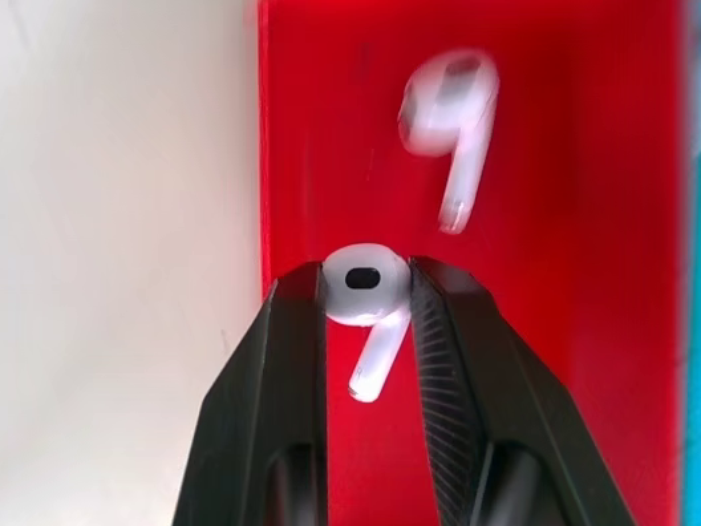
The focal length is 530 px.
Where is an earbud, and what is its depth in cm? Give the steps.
Location: (446, 114)
Endpoints: (400, 126), (488, 147)
Span in pixels = sqrt((488 - 400)**2 + (147 - 126)**2) = 90 px
Actual span ~ 3.0 cm
Depth = focal length * actual span / span in pixels = 530 * 3.0 / 90 = 17.7 cm
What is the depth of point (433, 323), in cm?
8.1
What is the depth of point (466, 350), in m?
0.067
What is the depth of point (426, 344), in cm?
8.5
